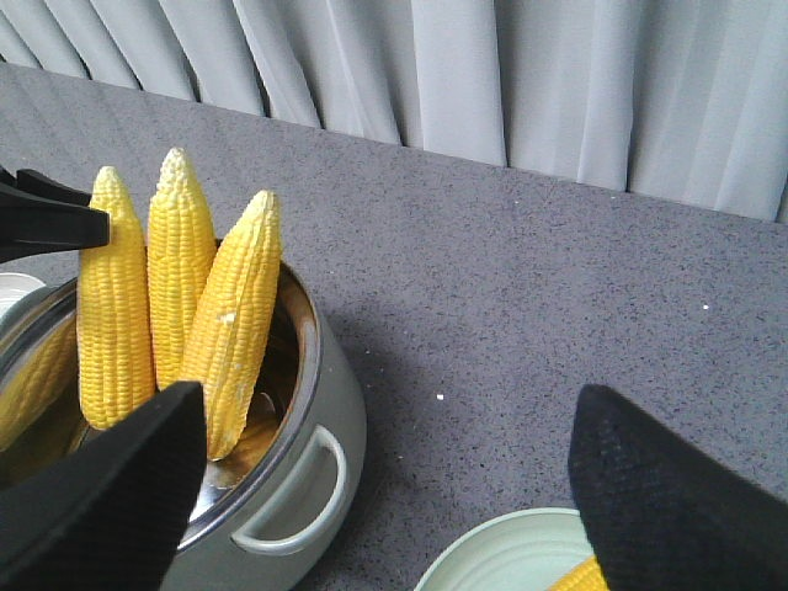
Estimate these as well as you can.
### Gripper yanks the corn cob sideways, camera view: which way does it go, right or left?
right

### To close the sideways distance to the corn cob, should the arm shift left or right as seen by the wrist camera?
left

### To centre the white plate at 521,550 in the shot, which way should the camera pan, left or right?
right

